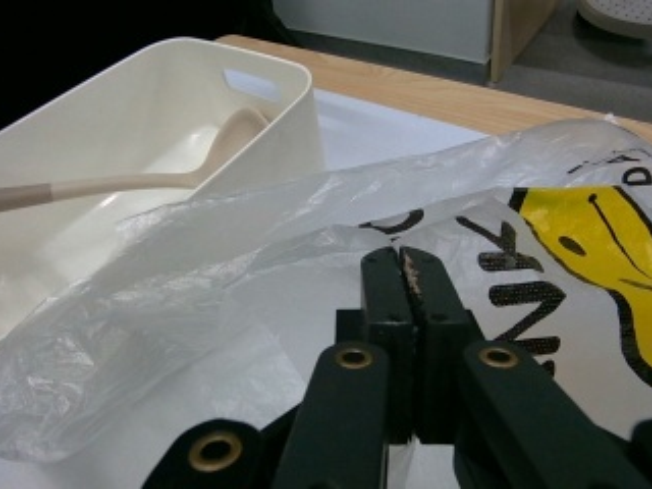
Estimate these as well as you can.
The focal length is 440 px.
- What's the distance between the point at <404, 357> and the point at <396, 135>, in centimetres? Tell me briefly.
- distance from the point at <404, 357> to the point at <396, 135> is roughly 35.1 centimetres
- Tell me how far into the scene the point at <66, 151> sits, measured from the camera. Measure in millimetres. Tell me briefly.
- Relative to the camera, the point at <66, 151> sits at a depth of 387 millimetres.
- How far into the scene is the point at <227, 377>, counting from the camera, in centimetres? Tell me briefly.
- From the lens, the point at <227, 377> is about 27.7 centimetres away.
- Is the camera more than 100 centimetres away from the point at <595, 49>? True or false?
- True.
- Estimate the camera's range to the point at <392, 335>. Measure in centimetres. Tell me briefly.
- Seen from the camera, the point at <392, 335> lies at a depth of 7.6 centimetres.
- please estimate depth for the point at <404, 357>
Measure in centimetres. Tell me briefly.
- Measured from the camera, the point at <404, 357> is 7.6 centimetres away.
